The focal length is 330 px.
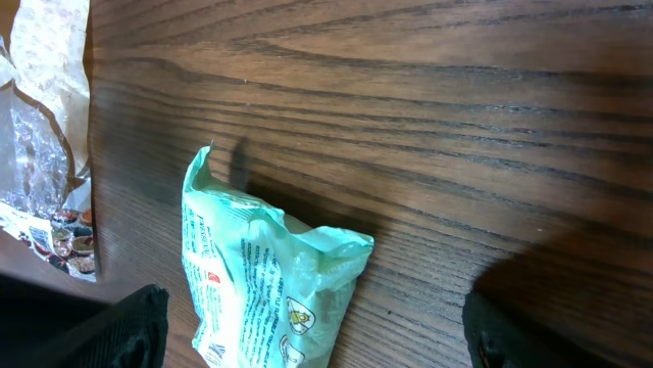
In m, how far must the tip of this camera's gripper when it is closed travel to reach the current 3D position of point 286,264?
0.018

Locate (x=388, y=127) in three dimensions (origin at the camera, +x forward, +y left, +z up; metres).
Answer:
(0.098, -0.019, 0.016)

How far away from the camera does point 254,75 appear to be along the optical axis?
123 millimetres

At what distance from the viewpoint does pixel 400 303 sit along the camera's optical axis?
0.111 m

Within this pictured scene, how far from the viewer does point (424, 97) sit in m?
0.090

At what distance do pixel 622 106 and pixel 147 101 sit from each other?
0.186m

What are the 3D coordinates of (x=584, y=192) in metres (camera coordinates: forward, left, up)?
(0.075, -0.060, -0.002)

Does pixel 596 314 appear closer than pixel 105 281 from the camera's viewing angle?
Yes

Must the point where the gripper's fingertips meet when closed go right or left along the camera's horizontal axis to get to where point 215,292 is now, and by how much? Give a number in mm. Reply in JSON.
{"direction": "left", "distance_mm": 40}

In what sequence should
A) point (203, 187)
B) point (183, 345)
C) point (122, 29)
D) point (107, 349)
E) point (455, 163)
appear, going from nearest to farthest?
point (107, 349), point (455, 163), point (203, 187), point (122, 29), point (183, 345)

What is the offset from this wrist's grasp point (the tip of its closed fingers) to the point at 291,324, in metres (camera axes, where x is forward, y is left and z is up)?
(0.016, 0.011, -0.013)

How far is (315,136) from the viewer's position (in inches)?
4.49

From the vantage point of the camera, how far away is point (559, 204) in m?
0.078

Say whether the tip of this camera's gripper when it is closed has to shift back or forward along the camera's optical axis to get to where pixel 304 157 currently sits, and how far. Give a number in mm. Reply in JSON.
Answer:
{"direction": "forward", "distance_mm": 25}

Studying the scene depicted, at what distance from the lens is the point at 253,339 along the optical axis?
4.77 inches

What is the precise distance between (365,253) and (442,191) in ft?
0.099

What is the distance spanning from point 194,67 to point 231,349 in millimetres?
117

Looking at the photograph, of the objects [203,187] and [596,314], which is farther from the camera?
[203,187]

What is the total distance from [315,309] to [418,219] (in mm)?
44

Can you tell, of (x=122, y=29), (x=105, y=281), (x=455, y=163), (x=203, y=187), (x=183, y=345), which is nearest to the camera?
(x=455, y=163)

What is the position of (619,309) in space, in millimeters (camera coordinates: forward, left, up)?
(77, -69, -30)

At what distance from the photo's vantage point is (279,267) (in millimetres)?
107

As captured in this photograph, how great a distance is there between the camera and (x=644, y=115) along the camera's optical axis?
0.218 feet

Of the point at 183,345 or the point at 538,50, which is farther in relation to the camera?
the point at 183,345

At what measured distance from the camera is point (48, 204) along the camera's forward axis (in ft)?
0.771

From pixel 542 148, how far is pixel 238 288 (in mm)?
102
